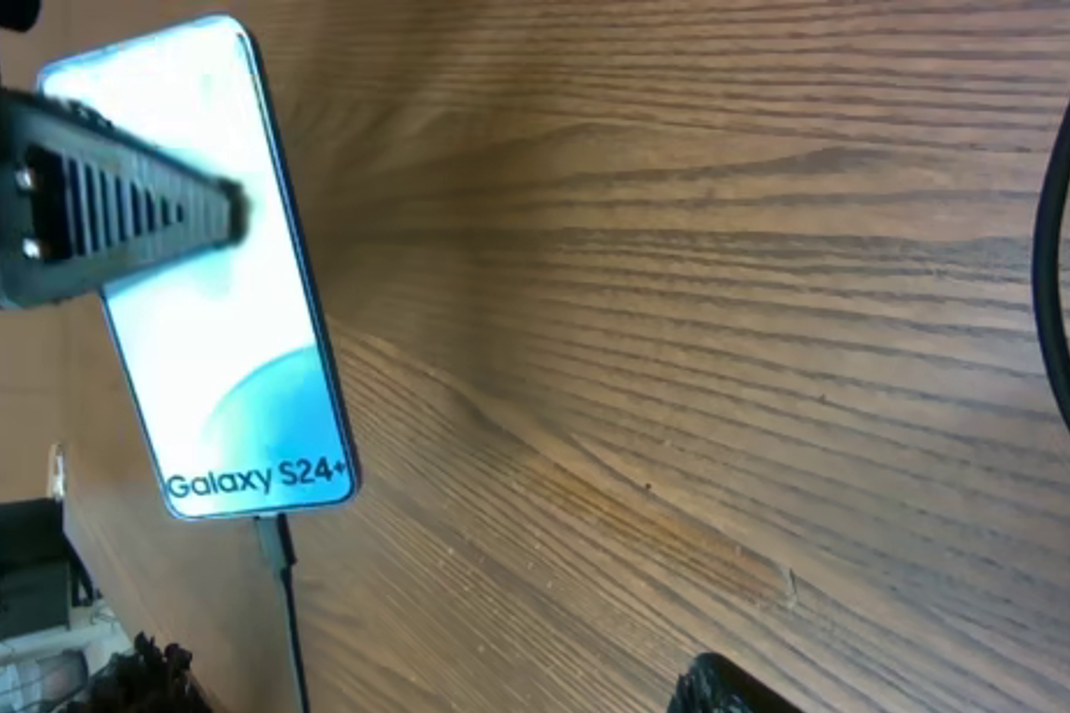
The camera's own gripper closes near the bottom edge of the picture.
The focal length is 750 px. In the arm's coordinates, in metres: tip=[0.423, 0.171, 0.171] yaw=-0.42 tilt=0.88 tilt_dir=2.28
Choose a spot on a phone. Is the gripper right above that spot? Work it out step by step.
Phone: pixel (211, 315)
Spot straight below the gripper: (912, 495)
Gap right in the picture ≈ -0.169 m
Gap up in the picture ≈ 0.052 m
Picture right, in the arm's axes = (cos(yaw), sin(yaw)) = (cos(-0.42), sin(-0.42)) = (0.913, -0.408)
Picture up, in the arm's axes = (-sin(yaw), cos(yaw)) = (0.408, 0.913)
Move = gap right * picture right + gap up * picture up = -0.169 * (0.913, -0.408) + 0.052 * (0.408, 0.913) = (-0.133, 0.116) m
Target = tip + move = (0.423, 0.171) + (-0.133, 0.116) = (0.290, 0.287) m
Distance to move = sqrt((-0.133)^2 + 0.116^2) = 0.176 m
Lined up (within 0.02 m)? 0.176 >= 0.02, so no
